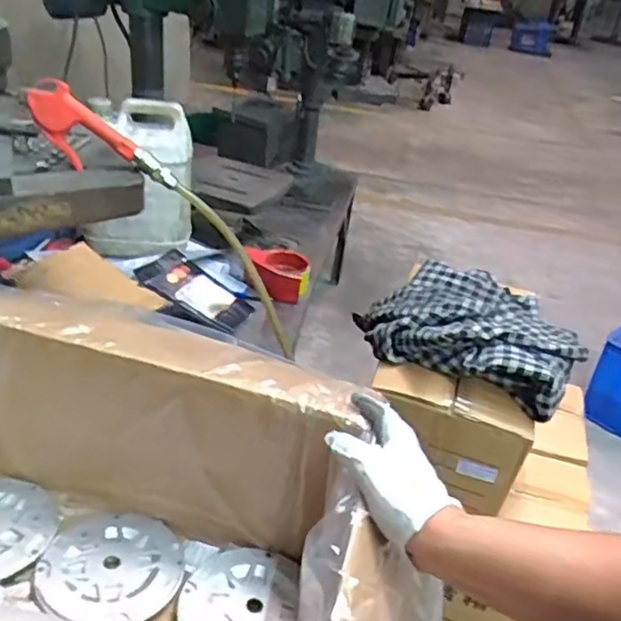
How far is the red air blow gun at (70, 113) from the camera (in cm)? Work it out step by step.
Opposite edges: (39, 80), (131, 161)
Real span ≈ 13.7 cm
Span in pixels = √((131 - 39)² + (161 - 80)²) = 123 px
Focal length ≈ 640 px
Depth = focal length × real span / span in pixels = 640 × 13.7 / 123 = 71.3 cm
